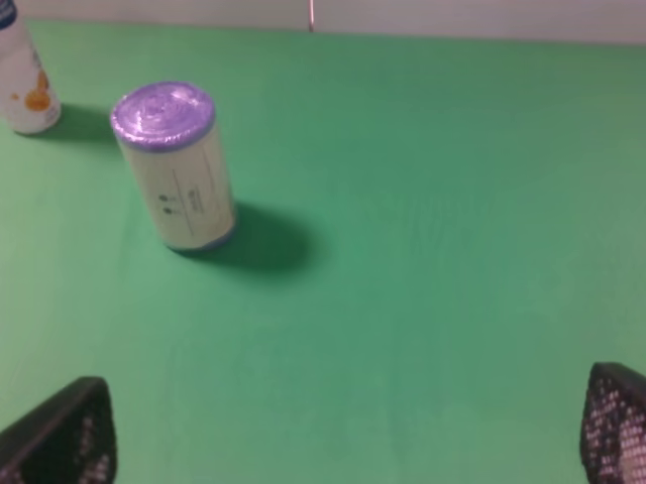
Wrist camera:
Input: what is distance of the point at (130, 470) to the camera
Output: approximately 369 millimetres
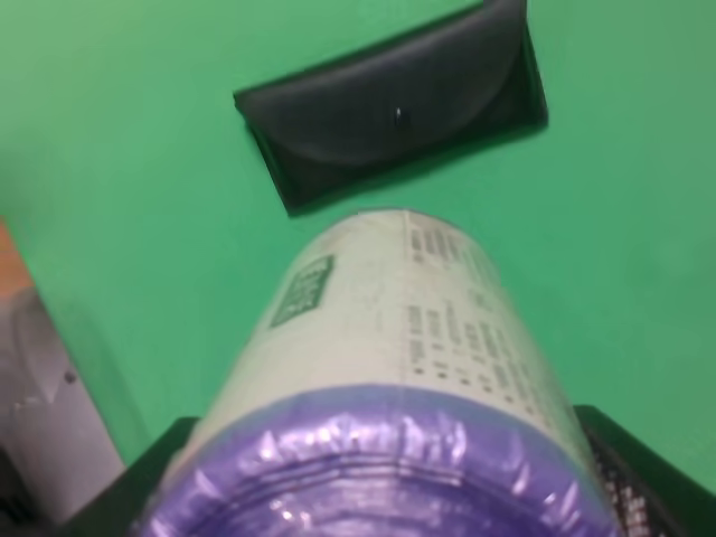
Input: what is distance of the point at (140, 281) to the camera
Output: approximately 422 millimetres
